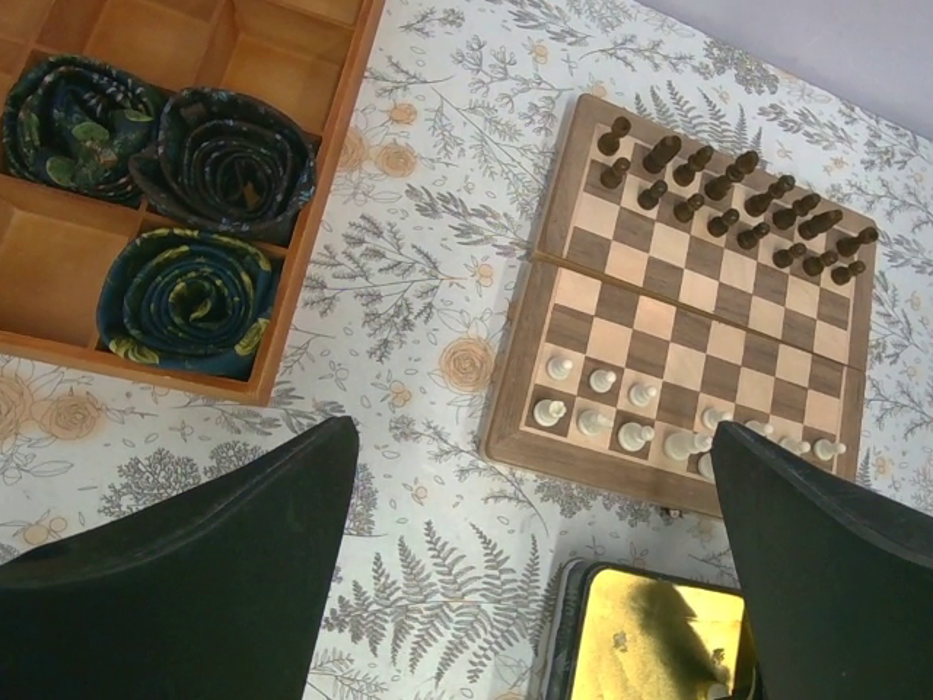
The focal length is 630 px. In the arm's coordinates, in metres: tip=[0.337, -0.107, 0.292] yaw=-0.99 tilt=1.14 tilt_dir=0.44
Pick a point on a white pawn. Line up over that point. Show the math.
White pawn: pixel (550, 409)
Going straight down, the gripper lands at: (414, 485)
Gap right in the image ≈ 0.078 m
Gap up in the image ≈ 0.046 m
Image right, in the arm's axes = (cos(yaw), sin(yaw)) = (cos(-0.99), sin(-0.99)) = (0.549, -0.836)
Image up, in the arm's axes = (-sin(yaw), cos(yaw)) = (0.836, 0.549)
Move = gap right · image right + gap up · image up = 0.078 · (0.549, -0.836) + 0.046 · (0.836, 0.549) = (0.081, -0.040) m
Target = tip + move = (0.337, -0.107) + (0.081, -0.040) = (0.418, -0.147) m
Distance to move = √(0.081² + (-0.040)²) = 0.090 m
Lined up before the move (within 0.02 m)? 0.090 ≥ 0.02, so no
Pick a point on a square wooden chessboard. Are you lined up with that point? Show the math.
Square wooden chessboard: pixel (658, 305)
Going straight down, the gripper lands at: (414, 485)
Gap right in the image ≈ 0.169 m
Gap up in the image ≈ 0.132 m
Image right, in the arm's axes = (cos(yaw), sin(yaw)) = (cos(-0.99), sin(-0.99)) = (0.549, -0.836)
Image up, in the arm's axes = (-sin(yaw), cos(yaw)) = (0.836, 0.549)
Move = gap right · image right + gap up · image up = 0.169 · (0.549, -0.836) + 0.132 · (0.836, 0.549) = (0.203, -0.069) m
Target = tip + move = (0.337, -0.107) + (0.203, -0.069) = (0.540, -0.176) m
Distance to move = √(0.203² + (-0.069)²) = 0.214 m
Lined up (within 0.02 m)? 0.214 ≥ 0.02, so no
